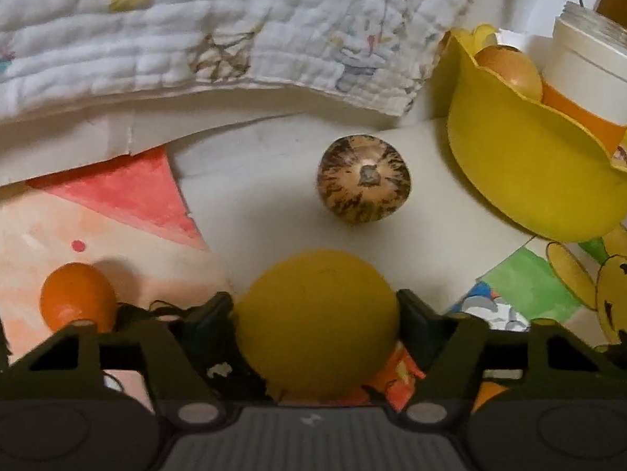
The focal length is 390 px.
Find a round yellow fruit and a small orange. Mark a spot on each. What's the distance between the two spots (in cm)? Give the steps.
Round yellow fruit: at (315, 323), depth ≈ 12.5 cm
Small orange: at (76, 290), depth ≈ 12.6 cm
Offset in the image plane ≈ 9.1 cm
Depth offset = 12.6 - 12.5 = 0.1 cm
Total distance = √(offset in the image plane² + depth offset²) = √(9.1² + 0.1²) = 9.1 cm
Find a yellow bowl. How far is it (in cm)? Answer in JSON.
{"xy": [532, 160], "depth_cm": 21.2}
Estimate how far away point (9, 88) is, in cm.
10.3
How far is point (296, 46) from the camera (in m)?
0.174
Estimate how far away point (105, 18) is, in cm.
11.5
